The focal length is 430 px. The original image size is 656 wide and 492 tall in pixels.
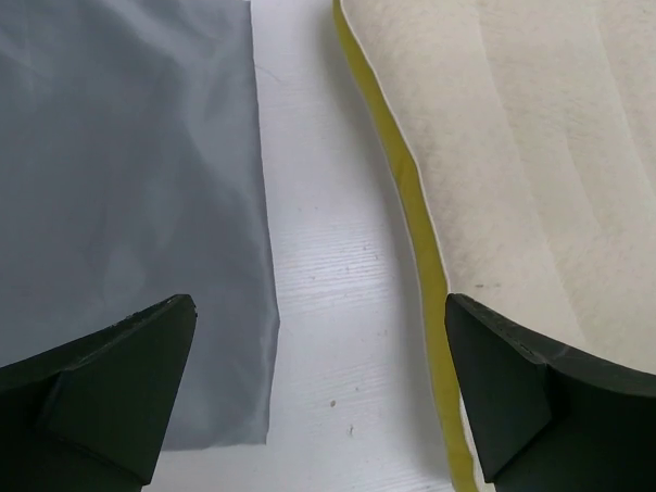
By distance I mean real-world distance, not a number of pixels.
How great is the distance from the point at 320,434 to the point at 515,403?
0.299m

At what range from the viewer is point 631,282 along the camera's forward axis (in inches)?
13.61

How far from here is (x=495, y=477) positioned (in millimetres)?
105

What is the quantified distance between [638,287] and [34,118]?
540 mm

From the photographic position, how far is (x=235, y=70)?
1.387 feet

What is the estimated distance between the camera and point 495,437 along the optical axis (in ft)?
0.342

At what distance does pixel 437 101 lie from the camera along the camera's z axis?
1.136ft

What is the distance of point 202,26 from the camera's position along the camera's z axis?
427mm

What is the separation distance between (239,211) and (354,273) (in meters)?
0.120

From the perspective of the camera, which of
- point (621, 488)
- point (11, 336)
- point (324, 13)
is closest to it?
point (621, 488)

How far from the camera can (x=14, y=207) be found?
0.355 m

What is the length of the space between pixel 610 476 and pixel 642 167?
1.320 ft

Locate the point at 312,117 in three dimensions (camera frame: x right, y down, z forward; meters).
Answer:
(-0.016, -0.127, 0.425)

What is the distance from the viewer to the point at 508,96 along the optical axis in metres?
0.364

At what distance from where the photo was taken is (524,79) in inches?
14.59

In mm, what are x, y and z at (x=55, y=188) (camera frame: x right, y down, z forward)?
(-233, -49, 365)

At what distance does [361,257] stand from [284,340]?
0.104 m

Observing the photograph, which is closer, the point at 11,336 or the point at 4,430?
the point at 4,430

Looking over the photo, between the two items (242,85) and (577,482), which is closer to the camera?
(577,482)

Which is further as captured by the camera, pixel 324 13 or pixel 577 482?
pixel 324 13

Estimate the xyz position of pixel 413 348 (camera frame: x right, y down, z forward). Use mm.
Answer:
(78, 94, 387)

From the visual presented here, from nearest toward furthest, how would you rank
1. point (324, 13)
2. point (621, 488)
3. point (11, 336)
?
1. point (621, 488)
2. point (11, 336)
3. point (324, 13)

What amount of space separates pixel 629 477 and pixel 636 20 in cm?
48.2
